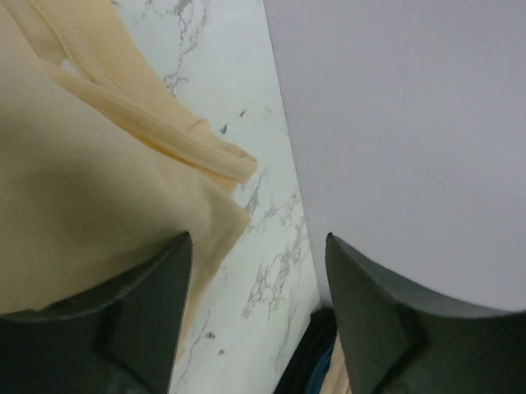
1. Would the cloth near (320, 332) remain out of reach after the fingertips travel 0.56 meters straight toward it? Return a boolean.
False
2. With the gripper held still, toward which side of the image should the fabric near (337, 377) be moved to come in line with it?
Left.
